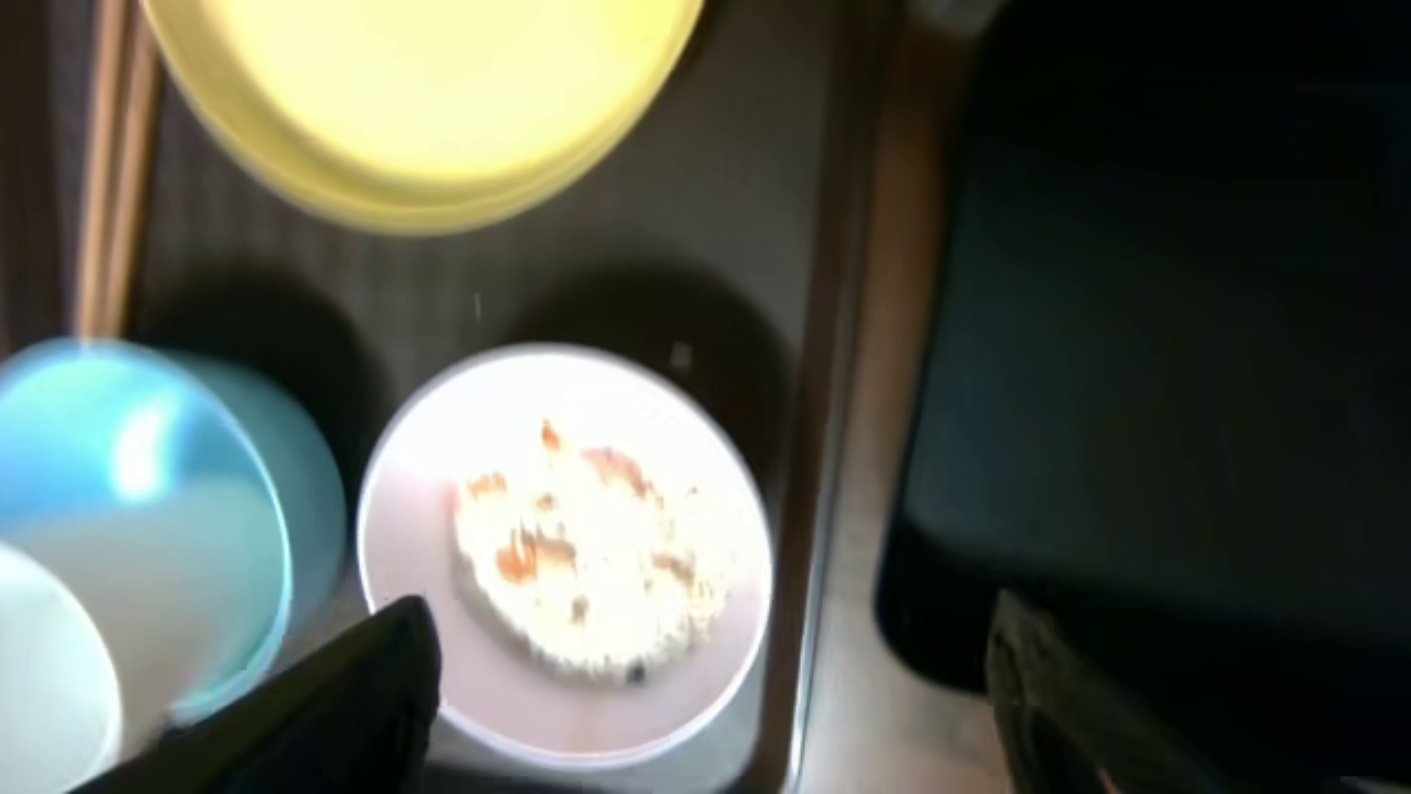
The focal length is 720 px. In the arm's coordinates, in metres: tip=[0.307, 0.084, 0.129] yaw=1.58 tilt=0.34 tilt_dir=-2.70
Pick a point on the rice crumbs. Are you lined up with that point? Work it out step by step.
Rice crumbs: at (578, 563)
Spot straight below the gripper: (754, 481)
Error right in the picture: about -0.059 m
Error up in the picture: about -0.036 m
Picture right, in the arm's axes = (cos(yaw), sin(yaw)) = (cos(1.58), sin(1.58)) = (-0.009, 1.000)
Picture up, in the arm's axes = (-sin(yaw), cos(yaw)) = (-1.000, -0.009)
Move = error right * picture right + error up * picture up = -0.059 * (-0.009, 1.000) + (-0.036) * (-1.000, -0.009) = (0.037, -0.059) m
Target = tip + move = (0.307, 0.084) + (0.037, -0.059) = (0.344, 0.025) m
Distance to move = sqrt(0.037^2 + (-0.059)^2) = 0.070 m
Lined up (within 0.02 m)? 0.070 >= 0.02, so no
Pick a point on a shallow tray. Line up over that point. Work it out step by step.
Shallow tray: at (1169, 331)
Spot straight below the gripper: (754, 481)
Error right in the picture: about 0.117 m
Error up in the picture: about 0.039 m
Picture right, in the arm's axes = (cos(yaw), sin(yaw)) = (cos(1.58), sin(1.58)) = (-0.009, 1.000)
Picture up, in the arm's axes = (-sin(yaw), cos(yaw)) = (-1.000, -0.009)
Move = error right * picture right + error up * picture up = 0.117 * (-0.009, 1.000) + 0.039 * (-1.000, -0.009) = (-0.040, 0.117) m
Target = tip + move = (0.307, 0.084) + (-0.040, 0.117) = (0.267, 0.201) m
Distance to move = sqrt((-0.040)^2 + 0.117^2) = 0.124 m
Lined up before the move (within 0.02 m)? 0.124 >= 0.02, so no
